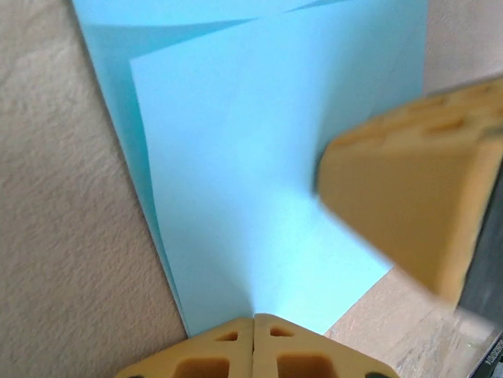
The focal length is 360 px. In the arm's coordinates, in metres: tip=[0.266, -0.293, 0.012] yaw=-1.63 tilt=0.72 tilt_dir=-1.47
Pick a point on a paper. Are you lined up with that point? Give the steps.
Paper: at (228, 104)
Going straight down, the gripper lands at: (249, 330)
Offset right in the image ≈ -0.007 m
Offset up in the image ≈ 0.058 m
Image right, in the arm's axes = (cos(yaw), sin(yaw)) = (cos(-1.63), sin(-1.63)) = (-0.059, -0.998)
Image up, in the arm's axes = (-sin(yaw), cos(yaw)) = (0.998, -0.059)
Move = offset right * image right + offset up * image up = -0.007 * (-0.059, -0.998) + 0.058 * (0.998, -0.059) = (0.058, 0.004) m
Goal = tip + move = (0.266, -0.293) + (0.058, 0.004) = (0.324, -0.289) m
Distance to move = sqrt(0.058^2 + 0.004^2) = 0.058 m
Lined up (within 0.02 m)? 0.058 >= 0.02, so no
